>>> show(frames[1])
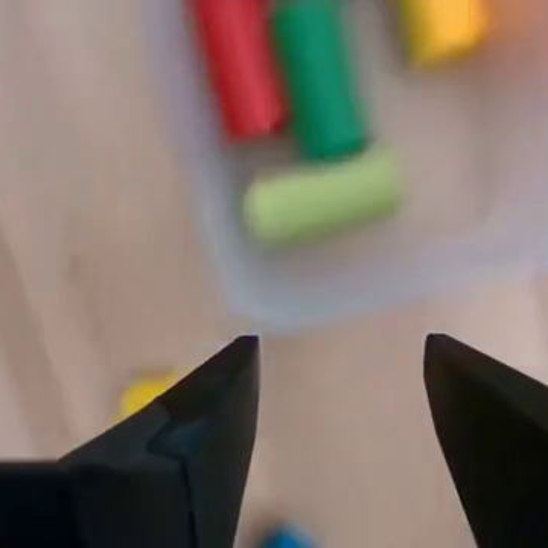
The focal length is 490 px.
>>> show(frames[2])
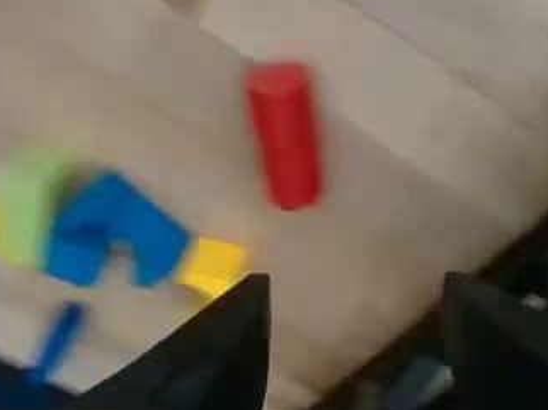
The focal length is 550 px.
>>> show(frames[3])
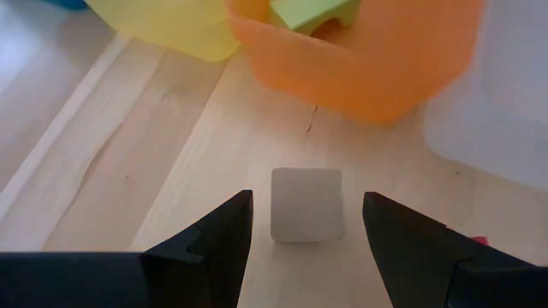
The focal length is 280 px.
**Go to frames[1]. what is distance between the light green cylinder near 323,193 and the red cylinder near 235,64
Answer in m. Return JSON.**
{"value_m": 0.060}

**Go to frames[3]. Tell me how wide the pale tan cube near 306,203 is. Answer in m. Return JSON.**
{"value_m": 0.030}

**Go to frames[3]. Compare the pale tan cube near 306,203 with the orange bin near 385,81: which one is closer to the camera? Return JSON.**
{"value": "pale tan cube"}

